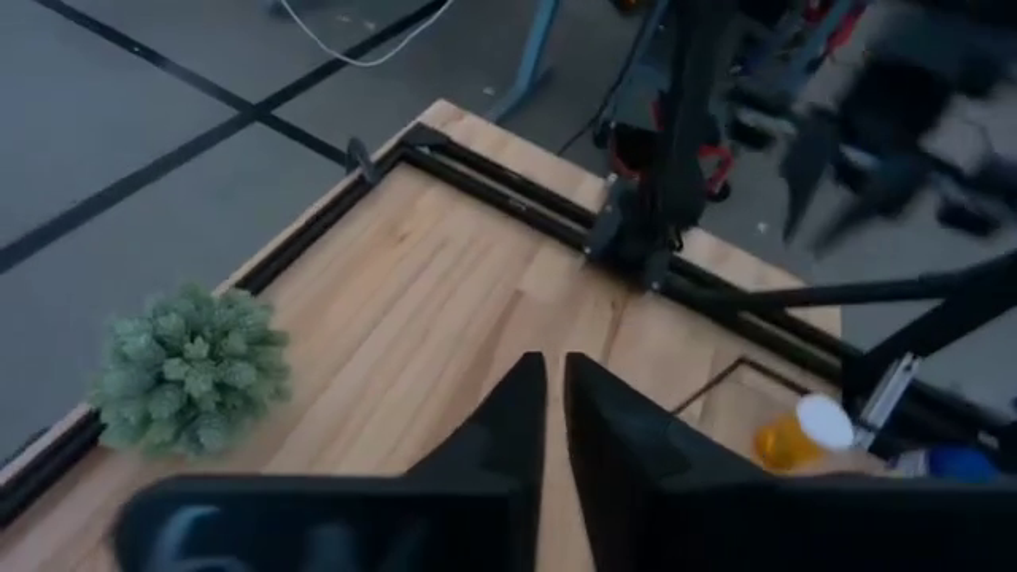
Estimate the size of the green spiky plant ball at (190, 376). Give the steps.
True span ~ 13.3 cm
Endpoints: (185, 453), (198, 286)
Span in pixels = sqrt((198 - 185)**2 + (453 - 286)**2) = 168 px
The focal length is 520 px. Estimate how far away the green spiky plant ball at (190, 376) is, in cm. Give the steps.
Distance from the camera = focal length * true span / span in pixels = 520 * 13.3 / 168 = 41.2 cm
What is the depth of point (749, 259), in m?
0.853
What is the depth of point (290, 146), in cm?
195.2
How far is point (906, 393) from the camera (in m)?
0.706
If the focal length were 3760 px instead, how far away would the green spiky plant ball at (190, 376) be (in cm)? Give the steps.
Distance from the camera = focal length * true span / span in pixels = 3760 * 13.3 / 168 = 297.7 cm
